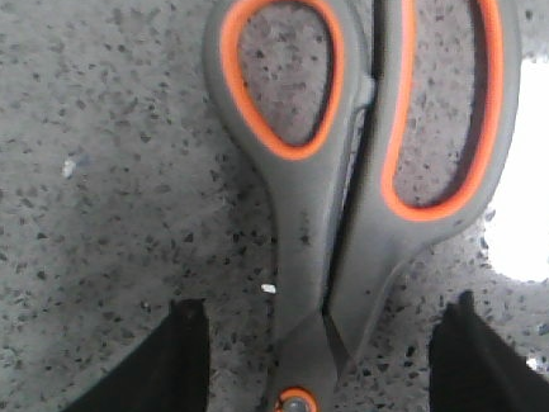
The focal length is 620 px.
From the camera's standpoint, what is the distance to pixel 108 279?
17.5 cm

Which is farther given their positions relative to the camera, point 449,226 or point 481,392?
point 449,226

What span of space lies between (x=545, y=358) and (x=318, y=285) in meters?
0.06

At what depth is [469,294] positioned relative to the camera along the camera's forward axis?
161mm

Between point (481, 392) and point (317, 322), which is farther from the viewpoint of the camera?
point (317, 322)

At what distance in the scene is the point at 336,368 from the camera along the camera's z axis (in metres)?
0.16

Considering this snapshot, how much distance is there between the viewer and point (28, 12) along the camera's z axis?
174 millimetres

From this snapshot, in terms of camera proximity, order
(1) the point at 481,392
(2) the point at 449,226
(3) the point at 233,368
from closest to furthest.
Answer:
(1) the point at 481,392, (2) the point at 449,226, (3) the point at 233,368

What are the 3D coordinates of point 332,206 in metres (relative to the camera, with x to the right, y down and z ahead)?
(0.015, 0.000, 0.157)

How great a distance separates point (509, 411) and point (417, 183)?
0.09 m

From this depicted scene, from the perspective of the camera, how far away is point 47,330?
0.586 ft

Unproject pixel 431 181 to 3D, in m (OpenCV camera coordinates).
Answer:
(0.041, -0.006, 0.161)

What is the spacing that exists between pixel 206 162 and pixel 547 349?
101 millimetres

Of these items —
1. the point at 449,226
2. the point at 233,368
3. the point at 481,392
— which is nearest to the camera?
the point at 481,392

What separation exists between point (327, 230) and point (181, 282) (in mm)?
44

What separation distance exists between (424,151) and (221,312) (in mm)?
69

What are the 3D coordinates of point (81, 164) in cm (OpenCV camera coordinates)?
(-5.2, -1.2, 17.4)

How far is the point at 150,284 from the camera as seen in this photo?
174 millimetres

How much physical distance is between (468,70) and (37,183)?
0.12 metres

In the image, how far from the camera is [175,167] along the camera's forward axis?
17.1 cm

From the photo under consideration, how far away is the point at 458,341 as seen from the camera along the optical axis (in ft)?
0.32

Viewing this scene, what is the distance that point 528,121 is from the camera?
155 mm

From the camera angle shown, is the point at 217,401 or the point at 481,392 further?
the point at 217,401
